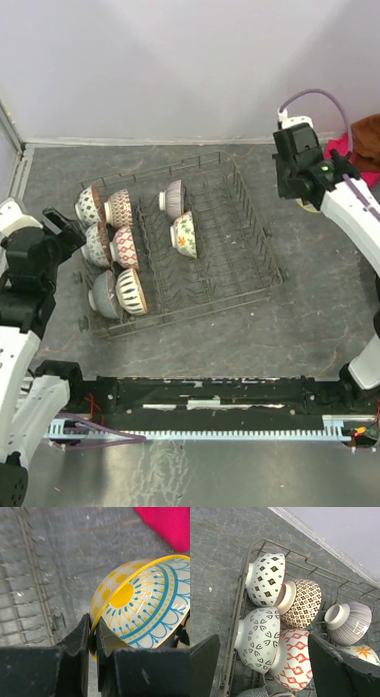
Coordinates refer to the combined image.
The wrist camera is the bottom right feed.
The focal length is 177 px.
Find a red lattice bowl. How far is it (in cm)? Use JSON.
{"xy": [291, 658], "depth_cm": 27.9}
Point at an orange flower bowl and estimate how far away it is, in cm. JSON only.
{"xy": [362, 653], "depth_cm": 34.7}
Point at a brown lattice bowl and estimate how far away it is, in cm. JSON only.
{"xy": [303, 602], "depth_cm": 32.0}
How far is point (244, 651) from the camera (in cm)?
26.9
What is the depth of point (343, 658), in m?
0.091
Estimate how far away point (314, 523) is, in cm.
52.3
